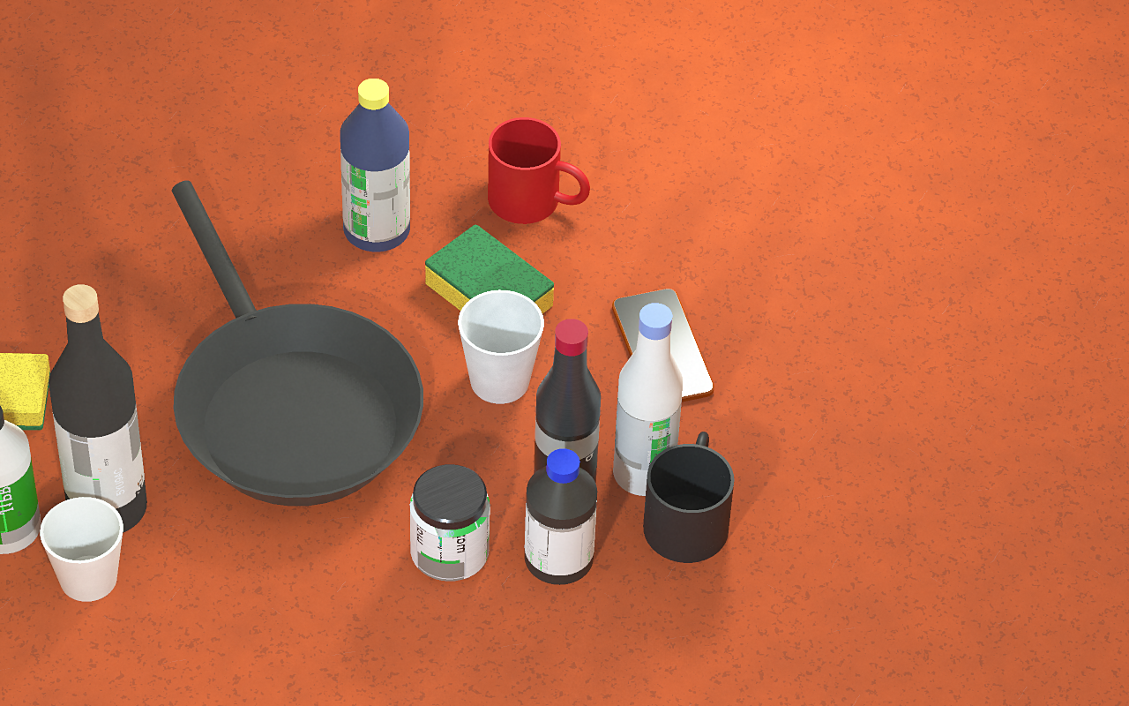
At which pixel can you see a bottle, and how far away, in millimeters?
(96, 414), 2952 millimeters

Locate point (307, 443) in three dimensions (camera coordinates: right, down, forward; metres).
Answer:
(-0.248, 0.087, 3.164)

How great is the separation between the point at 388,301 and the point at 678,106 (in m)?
0.409

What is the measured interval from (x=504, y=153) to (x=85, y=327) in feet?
2.054

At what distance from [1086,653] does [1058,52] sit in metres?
0.788

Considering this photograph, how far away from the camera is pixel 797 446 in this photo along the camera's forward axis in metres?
3.185

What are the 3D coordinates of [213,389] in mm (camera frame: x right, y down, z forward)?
(-342, 36, 3200)

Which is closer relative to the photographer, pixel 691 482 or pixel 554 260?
pixel 691 482

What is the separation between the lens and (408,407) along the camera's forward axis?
10.395 ft

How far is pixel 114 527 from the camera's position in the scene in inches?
119.19

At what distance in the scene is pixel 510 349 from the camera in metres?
3.229

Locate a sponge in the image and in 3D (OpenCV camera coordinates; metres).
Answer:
(484, 271), at (-0.080, -0.081, 3.272)

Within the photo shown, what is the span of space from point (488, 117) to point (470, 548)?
0.603 meters

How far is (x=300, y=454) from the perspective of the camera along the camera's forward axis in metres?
3.155

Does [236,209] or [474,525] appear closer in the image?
[474,525]

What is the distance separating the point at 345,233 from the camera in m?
3.340

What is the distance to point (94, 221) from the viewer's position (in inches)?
131.72

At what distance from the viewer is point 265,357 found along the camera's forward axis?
3.232 m
